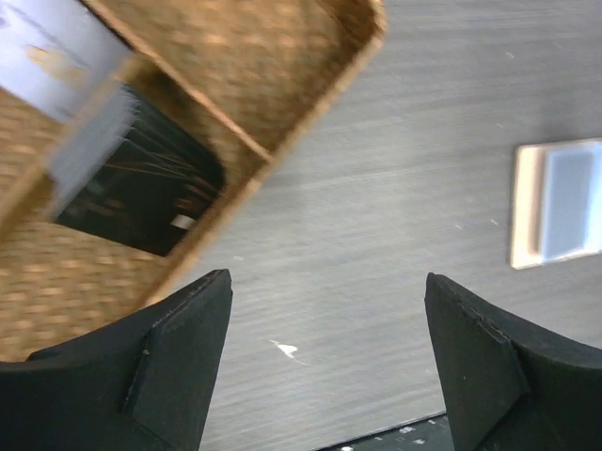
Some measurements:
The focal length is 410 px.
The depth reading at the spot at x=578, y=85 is 316 millimetres.
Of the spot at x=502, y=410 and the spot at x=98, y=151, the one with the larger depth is the spot at x=98, y=151.
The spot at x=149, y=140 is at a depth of 215 millimetres.
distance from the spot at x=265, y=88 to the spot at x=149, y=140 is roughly 89 millimetres
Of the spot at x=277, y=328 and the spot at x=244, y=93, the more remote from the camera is the spot at x=277, y=328.
